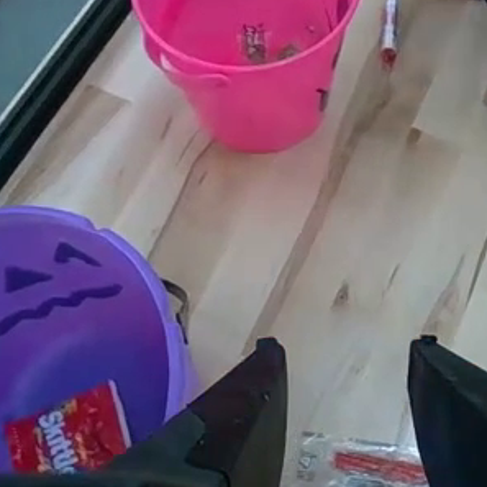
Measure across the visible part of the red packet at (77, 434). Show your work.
True size ≈ 7.3 cm
Opposite edges: (12, 462), (124, 416)
Apparent size = sqrt((124 - 12)^2 + (462 - 416)^2) = 121 px
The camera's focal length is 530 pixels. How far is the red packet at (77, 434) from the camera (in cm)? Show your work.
Distance = focal length * true size / apparent size = 530 * 7.3 / 121 = 32.0 cm
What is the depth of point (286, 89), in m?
0.335
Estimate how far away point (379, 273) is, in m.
0.385
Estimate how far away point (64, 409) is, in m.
0.339
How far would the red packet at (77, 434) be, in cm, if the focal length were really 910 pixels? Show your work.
Distance = focal length * true size / apparent size = 910 * 7.3 / 121 = 54.9 cm
